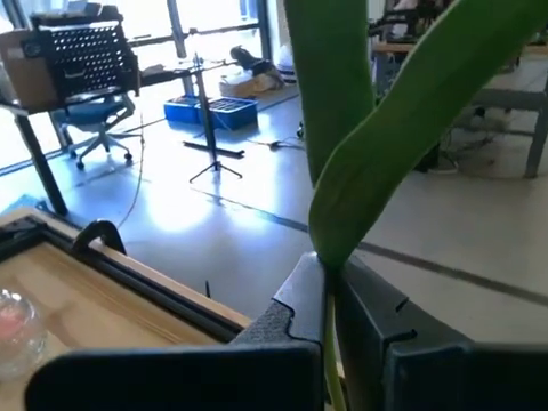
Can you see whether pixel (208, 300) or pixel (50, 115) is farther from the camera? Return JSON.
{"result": "pixel (50, 115)"}
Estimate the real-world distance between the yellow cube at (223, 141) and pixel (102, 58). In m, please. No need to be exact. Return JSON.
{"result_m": null}
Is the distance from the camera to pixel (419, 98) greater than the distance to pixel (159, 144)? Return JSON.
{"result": false}
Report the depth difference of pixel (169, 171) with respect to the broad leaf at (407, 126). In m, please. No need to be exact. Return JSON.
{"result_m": 3.1}
